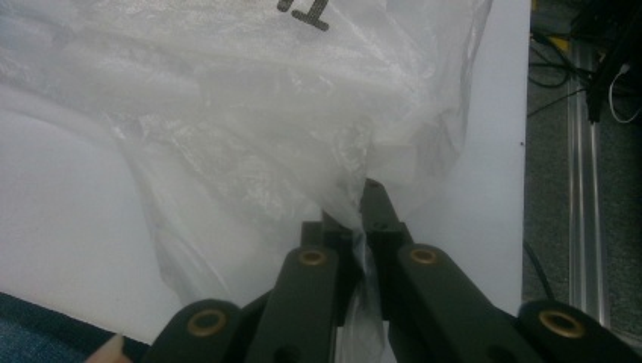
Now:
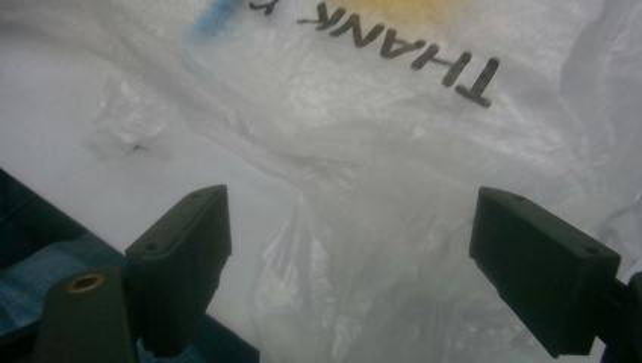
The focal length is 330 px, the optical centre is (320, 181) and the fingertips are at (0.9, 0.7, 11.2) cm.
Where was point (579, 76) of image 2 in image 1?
out of view
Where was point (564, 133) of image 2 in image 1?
[396, 50]
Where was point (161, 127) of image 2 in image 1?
out of view
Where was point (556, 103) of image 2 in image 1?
[386, 21]
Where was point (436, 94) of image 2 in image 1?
[273, 19]
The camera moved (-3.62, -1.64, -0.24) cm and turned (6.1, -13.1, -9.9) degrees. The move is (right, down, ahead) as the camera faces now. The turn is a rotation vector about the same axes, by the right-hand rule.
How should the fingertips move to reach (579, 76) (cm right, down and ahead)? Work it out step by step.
Match in image 1: out of view, so can't triangulate
Depth ≈ 19.0 cm
Right of the camera = (x - centre x) × depth / focal length = (579 - 320) × 19.0 / 330 = 14.9 cm
Down from the camera = (y - centre y) × depth / focal length = (76 - 181) × 19.0 / 330 = -6.0 cm
From the fingertips = (right, down, depth) - fingertips = (14.9, -6.0, 19.0) - (0.9, 0.7, 11.2) = (14.0, -6.7, 7.8) cm
Between the fingers? no
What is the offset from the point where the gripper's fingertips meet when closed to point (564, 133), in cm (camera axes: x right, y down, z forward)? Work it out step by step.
Match in image 1: (396, 50)
Lens distortion: small
Corrected for the turn = (396, 50) rotated by (-6.1, 13.1, 9.9) degrees = (497, 102)
Shift in x = 497 - 564 = -67 px
Pixels from centre = 497 - 320 = 177 px
Depth = (focal length × move right - pixels from centre × move ahead) / shift = (330 × (-3.62) - 177 × (-0.24)) / (-67) = (-1194.6 - (-42.48)) / (-67) = -1152.12 / (-67) = 17.2 cm
Right of the camera = (x - centre x) × depth / focal length = (564 - 320) × 17.2 / 330 = 12.7 cm
Down from the camera = (y - centre y) × depth / focal length = (133 - 181) × 17.2 / 330 = -2.5 cm
From the fingertips = (right, down, depth) - fingertips = (12.7, -2.5, 17.2) - (0.9, 0.7, 11.2) = (11.8, -3.2, 6.0) cm
Between the fingers? no
